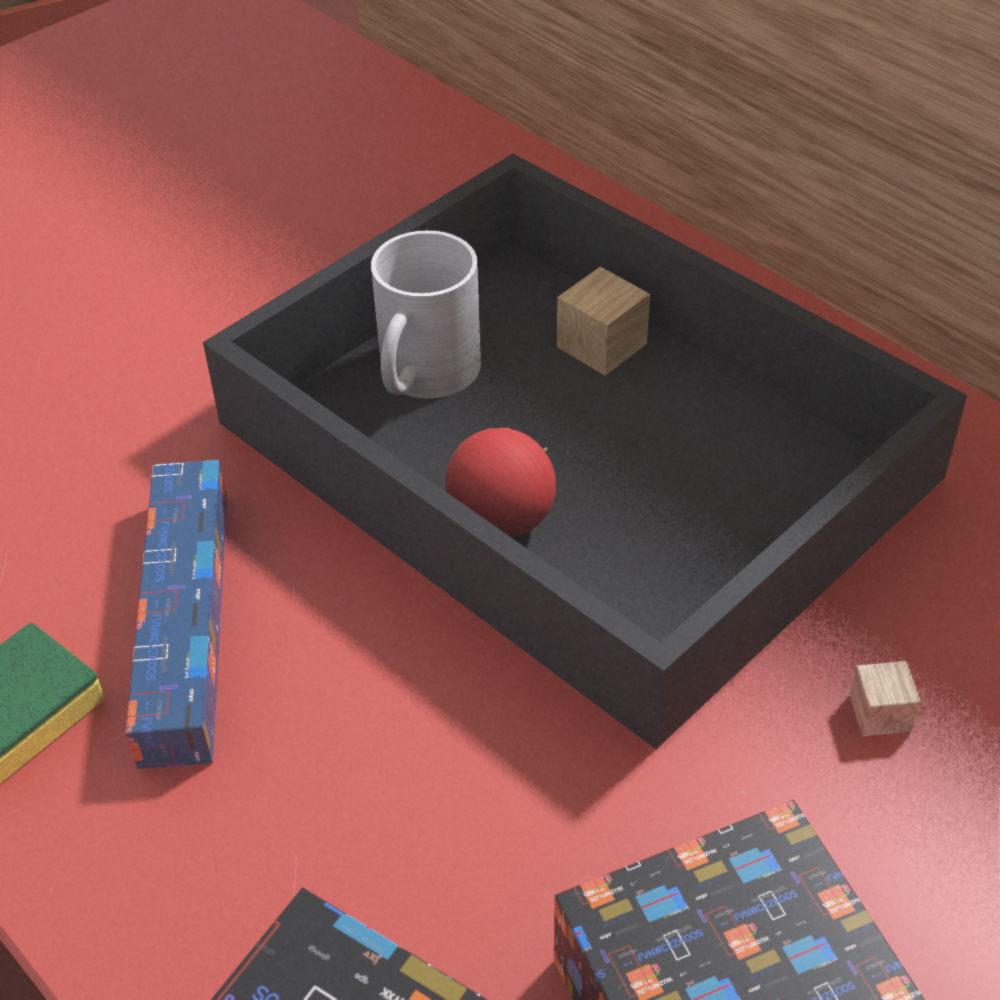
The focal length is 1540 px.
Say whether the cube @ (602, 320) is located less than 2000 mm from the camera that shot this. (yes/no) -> Yes.
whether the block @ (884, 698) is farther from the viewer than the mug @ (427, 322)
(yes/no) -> No.
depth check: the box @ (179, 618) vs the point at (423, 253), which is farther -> The point at (423, 253).
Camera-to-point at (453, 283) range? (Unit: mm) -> 1096 mm.
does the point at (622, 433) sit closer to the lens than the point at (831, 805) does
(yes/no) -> No.
